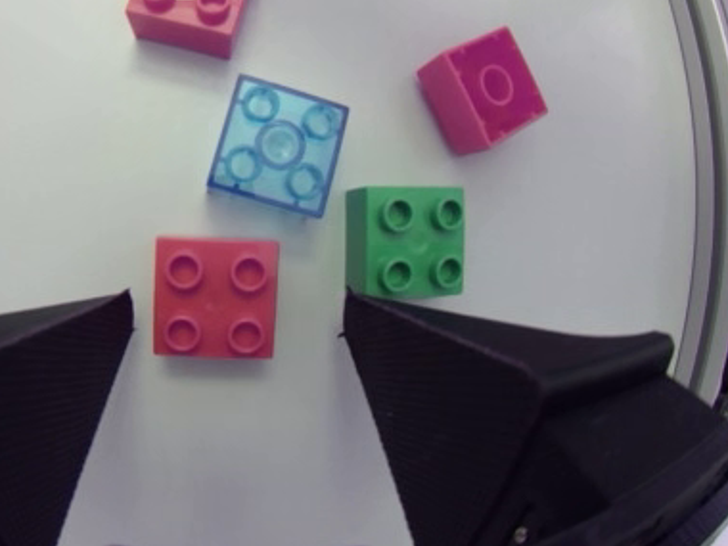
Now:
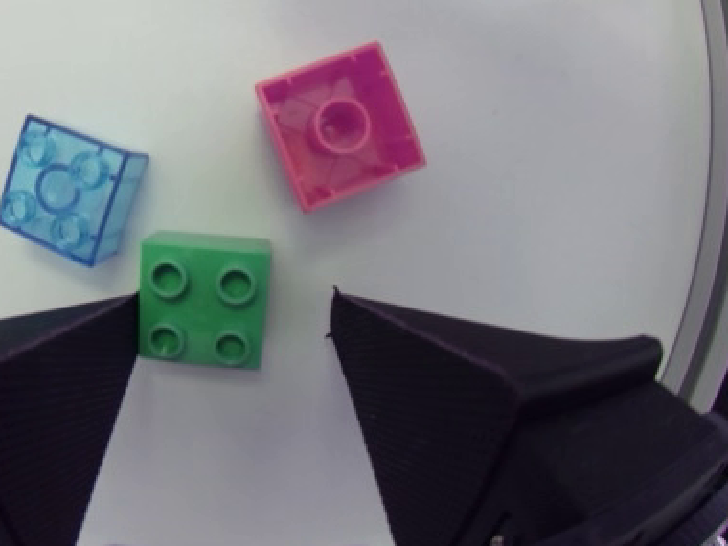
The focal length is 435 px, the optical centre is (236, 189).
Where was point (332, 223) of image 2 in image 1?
[477, 171]
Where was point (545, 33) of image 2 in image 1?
[577, 25]
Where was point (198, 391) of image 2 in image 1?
hidden
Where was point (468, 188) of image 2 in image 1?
[554, 139]
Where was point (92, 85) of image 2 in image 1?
[270, 60]
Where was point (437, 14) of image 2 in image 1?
[513, 12]
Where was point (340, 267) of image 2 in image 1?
[486, 207]
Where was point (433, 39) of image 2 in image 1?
[515, 30]
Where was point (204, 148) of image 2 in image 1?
[378, 114]
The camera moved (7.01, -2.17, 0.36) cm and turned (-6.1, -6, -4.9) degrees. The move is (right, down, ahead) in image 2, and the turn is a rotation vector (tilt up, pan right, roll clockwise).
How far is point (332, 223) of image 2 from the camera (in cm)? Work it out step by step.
Same point in image 1: (477, 171)
Lens distortion: too large to triangulate
Estimated depth ≈ 11.9 cm
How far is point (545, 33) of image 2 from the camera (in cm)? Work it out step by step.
Same point in image 1: (577, 25)
Lens distortion: too large to triangulate
Estimated depth ≈ 11.2 cm
